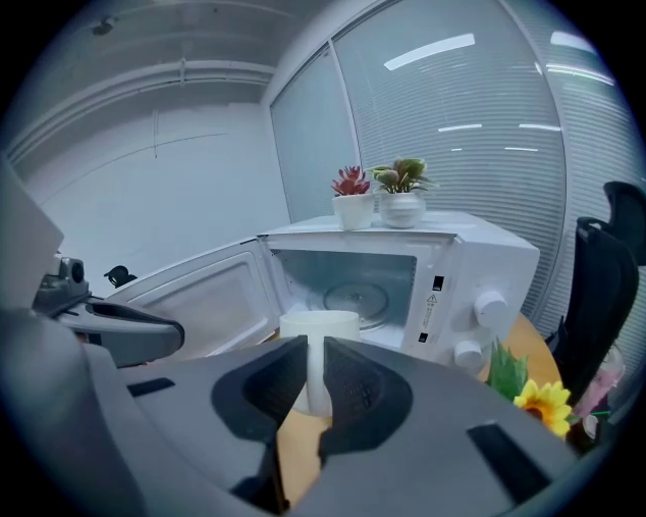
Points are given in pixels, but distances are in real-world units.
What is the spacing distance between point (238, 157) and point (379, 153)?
5.051 feet

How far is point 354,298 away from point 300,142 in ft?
4.805

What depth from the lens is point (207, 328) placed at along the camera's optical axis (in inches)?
9.69

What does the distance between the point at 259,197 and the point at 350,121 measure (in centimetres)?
124.1

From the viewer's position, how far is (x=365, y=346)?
95 millimetres

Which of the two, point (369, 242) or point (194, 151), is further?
point (194, 151)

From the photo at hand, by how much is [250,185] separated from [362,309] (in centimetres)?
179.3

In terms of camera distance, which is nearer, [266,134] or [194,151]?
[194,151]

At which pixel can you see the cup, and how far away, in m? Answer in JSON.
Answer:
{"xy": [320, 326], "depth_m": 0.122}

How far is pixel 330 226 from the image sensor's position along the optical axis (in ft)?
0.856

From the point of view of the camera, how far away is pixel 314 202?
1.361 meters

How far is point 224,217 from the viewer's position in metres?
1.466

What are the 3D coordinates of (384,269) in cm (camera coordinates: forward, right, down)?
(47.9, 19.9, 3.6)

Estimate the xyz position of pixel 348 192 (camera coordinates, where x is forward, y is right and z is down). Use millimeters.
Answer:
(190, 34, -86)

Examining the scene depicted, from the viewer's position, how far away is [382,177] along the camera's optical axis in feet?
0.556

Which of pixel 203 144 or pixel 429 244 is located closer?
pixel 429 244

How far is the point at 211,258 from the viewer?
0.780 feet

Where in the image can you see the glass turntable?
(355, 297)

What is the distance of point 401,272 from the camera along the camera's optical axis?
0.441m
